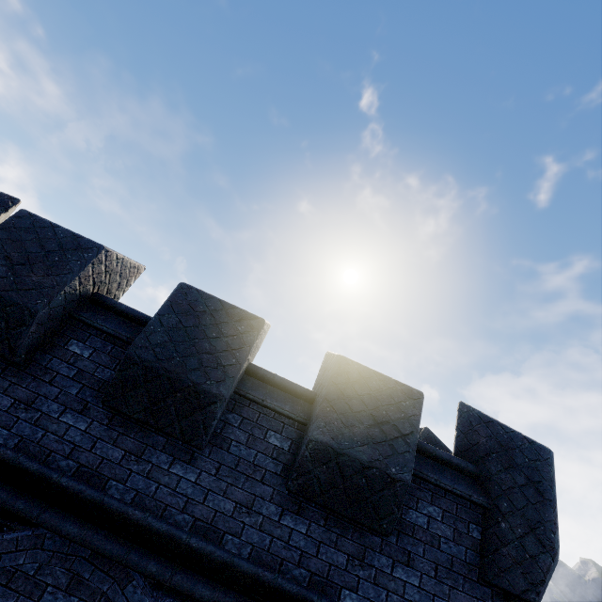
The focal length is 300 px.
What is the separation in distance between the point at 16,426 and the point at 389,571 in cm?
479

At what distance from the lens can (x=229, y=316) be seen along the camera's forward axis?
4207 millimetres

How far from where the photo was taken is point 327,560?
11.7 feet

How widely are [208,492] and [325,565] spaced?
1.63 metres

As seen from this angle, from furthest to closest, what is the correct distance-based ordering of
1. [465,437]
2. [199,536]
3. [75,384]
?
[465,437] → [75,384] → [199,536]

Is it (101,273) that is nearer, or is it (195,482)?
(195,482)

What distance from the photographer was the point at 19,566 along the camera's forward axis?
407cm

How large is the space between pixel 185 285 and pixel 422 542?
15.2 feet

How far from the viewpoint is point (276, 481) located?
12.6 ft

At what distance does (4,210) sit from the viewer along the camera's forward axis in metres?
5.14

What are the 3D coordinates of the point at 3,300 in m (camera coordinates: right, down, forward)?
(-3.70, -0.01, 3.74)

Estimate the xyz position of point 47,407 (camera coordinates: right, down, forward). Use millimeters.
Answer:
(-3132, 1319, 3719)

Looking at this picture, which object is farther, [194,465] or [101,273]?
[101,273]

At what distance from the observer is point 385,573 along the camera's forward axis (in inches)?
142

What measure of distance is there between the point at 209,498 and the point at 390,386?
107 inches

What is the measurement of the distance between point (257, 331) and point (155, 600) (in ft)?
10.7

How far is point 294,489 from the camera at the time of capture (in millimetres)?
3607

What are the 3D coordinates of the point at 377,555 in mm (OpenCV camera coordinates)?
(939, 3117, 3688)

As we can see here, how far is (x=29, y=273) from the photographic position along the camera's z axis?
3.93m

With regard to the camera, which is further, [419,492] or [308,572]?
[419,492]

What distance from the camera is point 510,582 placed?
3.63 meters

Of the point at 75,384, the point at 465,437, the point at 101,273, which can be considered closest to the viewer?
the point at 75,384

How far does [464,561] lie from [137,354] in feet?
16.1
